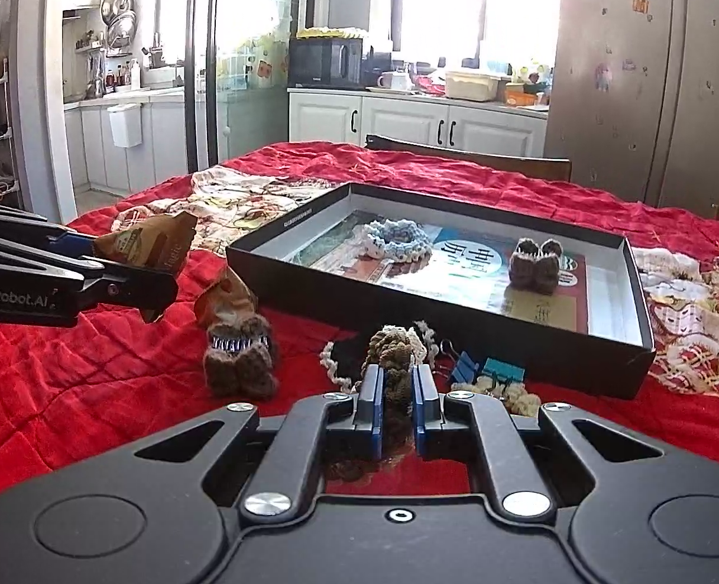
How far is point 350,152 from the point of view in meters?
0.76

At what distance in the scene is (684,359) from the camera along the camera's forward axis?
26.9cm

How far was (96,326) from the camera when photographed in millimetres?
307

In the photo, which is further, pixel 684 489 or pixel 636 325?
pixel 636 325

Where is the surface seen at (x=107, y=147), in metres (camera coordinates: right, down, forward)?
(-1.995, -1.087, 2.913)

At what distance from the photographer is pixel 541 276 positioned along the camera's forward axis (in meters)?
0.35

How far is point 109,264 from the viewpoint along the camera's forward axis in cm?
17.4

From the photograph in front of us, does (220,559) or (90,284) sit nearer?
(220,559)

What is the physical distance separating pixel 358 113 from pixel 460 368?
200.7 cm

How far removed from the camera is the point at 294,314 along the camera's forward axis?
0.34 m

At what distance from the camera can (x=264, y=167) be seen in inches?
28.23

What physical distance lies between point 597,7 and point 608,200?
3.241ft

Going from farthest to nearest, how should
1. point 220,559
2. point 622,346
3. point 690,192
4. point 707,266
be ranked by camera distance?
point 690,192 → point 707,266 → point 622,346 → point 220,559

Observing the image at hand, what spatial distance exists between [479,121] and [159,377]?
1.84 metres

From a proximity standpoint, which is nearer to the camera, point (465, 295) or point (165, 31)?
point (465, 295)

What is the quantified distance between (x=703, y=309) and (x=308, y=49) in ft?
7.36

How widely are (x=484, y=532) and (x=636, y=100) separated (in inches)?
61.27

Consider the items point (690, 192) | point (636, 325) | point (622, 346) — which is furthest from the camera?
point (690, 192)

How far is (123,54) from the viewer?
313.0 centimetres

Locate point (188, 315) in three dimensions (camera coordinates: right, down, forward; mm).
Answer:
(-134, 20, 327)

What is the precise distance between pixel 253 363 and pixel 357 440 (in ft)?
0.55

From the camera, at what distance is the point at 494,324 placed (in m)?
0.26

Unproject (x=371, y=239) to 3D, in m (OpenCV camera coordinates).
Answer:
(0.011, -0.048, 0.402)
